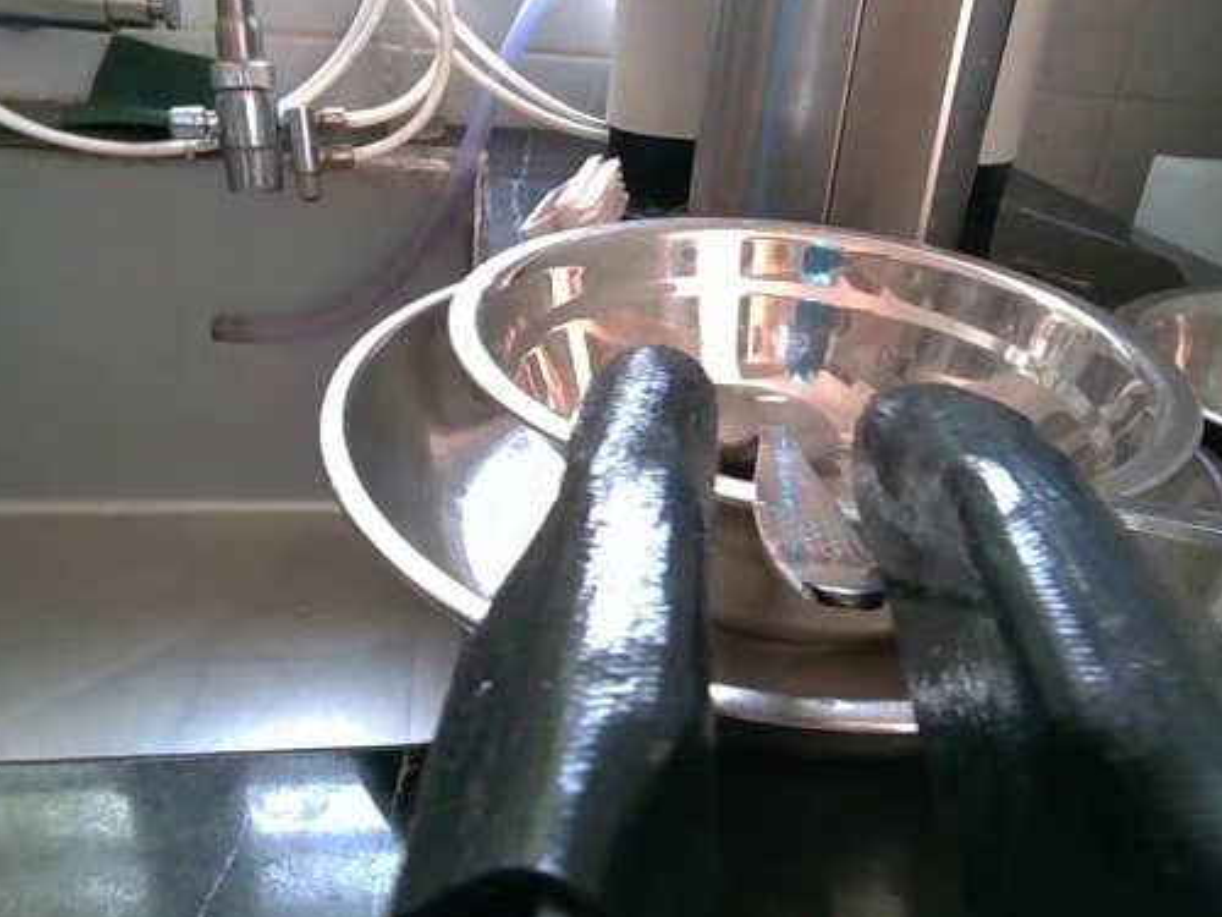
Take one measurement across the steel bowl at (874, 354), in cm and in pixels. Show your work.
Actual size ≈ 13.9 cm
Edge pixels: (453, 306), (1189, 391)
Apparent size = √((1189 − 453)² + (391 − 306)²) = 741 px
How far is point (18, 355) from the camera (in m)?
0.53
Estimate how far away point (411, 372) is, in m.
0.20
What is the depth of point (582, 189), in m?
0.38
